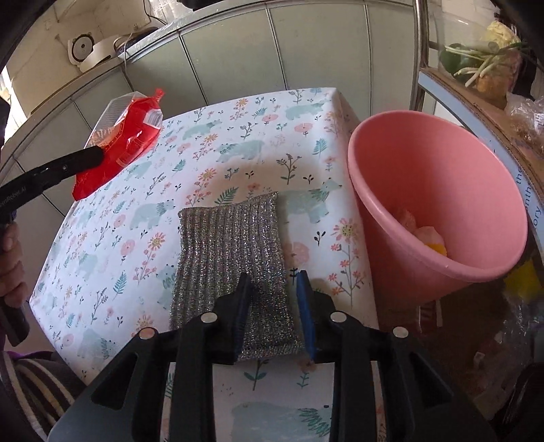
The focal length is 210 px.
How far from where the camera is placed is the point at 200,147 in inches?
10.39

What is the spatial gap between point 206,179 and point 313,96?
20.5 centimetres

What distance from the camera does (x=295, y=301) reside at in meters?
0.12

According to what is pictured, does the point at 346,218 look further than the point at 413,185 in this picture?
No

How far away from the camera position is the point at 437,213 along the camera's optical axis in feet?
0.88

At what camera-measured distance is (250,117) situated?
0.28m

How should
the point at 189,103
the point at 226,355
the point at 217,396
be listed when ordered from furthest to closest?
1. the point at 189,103
2. the point at 217,396
3. the point at 226,355

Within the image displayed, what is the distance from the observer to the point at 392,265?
15.6 centimetres

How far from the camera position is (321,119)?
22.7cm

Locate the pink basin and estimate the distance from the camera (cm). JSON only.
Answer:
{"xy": [439, 190], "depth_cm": 24.5}

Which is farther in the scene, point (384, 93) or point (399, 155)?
point (384, 93)

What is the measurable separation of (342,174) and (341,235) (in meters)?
0.06

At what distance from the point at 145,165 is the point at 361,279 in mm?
327

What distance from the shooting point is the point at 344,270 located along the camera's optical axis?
12.0cm

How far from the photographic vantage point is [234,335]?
0.238 ft

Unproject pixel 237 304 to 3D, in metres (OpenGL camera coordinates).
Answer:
(-0.016, -0.037, -0.090)

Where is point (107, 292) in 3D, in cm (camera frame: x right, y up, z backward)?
(-16.9, -7.0, -15.5)

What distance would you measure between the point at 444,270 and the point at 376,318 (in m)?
0.06

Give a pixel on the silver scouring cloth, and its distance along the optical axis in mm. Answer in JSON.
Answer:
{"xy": [231, 269], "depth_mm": 141}
